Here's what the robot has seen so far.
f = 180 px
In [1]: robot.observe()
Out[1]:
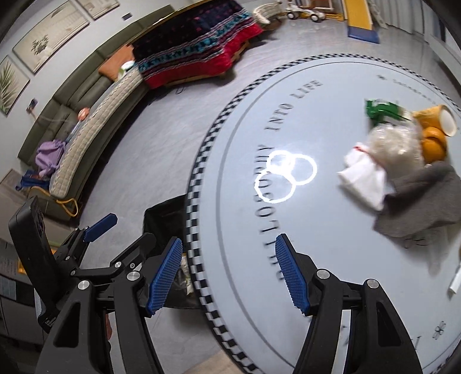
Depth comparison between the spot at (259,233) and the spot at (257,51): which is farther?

the spot at (257,51)

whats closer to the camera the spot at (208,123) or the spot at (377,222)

the spot at (377,222)

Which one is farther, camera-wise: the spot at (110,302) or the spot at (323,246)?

the spot at (323,246)

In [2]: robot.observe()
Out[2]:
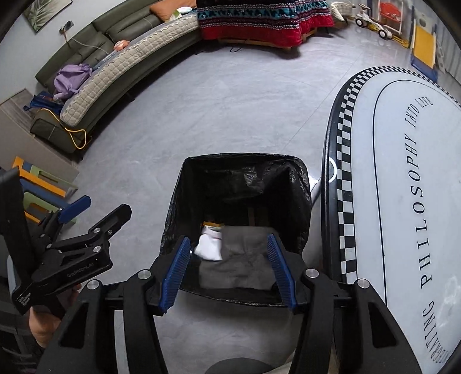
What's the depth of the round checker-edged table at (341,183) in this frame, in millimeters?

169mm

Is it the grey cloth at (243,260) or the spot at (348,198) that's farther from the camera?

the grey cloth at (243,260)

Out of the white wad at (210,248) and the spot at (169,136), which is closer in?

the white wad at (210,248)

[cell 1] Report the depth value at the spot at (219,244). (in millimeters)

247mm

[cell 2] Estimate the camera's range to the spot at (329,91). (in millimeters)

779mm

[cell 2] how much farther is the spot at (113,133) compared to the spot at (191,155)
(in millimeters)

314mm

